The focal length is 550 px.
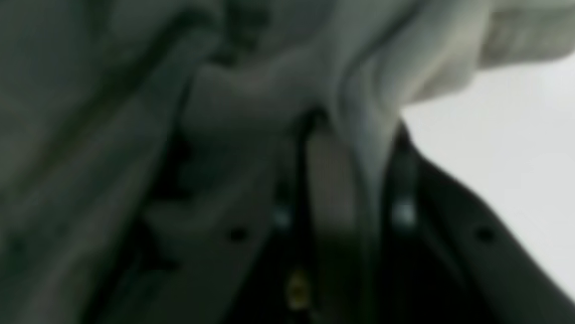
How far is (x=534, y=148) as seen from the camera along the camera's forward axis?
189 millimetres

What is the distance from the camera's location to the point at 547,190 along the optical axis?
0.603 feet

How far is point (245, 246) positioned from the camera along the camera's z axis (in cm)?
8.1

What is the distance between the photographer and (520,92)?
0.638 ft

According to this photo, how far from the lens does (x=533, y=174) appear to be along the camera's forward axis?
18.7 centimetres

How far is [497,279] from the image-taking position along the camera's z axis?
2.72 inches

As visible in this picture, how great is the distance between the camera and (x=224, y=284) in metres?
0.073
